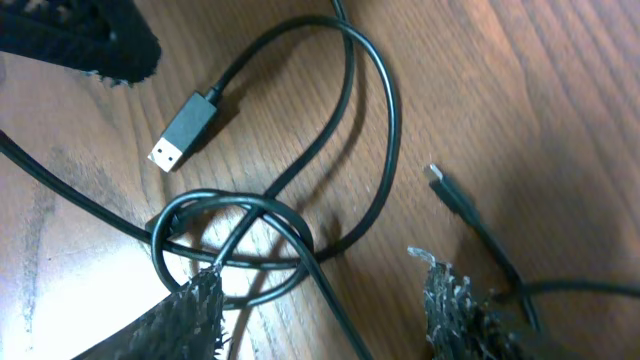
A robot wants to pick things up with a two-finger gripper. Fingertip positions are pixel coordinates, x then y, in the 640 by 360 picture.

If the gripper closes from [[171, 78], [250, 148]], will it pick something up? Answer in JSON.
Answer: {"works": true}

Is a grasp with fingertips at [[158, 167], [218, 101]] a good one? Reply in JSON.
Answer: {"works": false, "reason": "slips"}

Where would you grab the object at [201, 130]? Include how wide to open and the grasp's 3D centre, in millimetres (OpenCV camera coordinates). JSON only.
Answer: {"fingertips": [[167, 106], [220, 151]], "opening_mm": 37, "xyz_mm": [-60, -24, 157]}

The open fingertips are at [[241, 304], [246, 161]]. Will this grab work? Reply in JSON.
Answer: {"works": true}

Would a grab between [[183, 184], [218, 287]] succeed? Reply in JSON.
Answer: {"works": true}

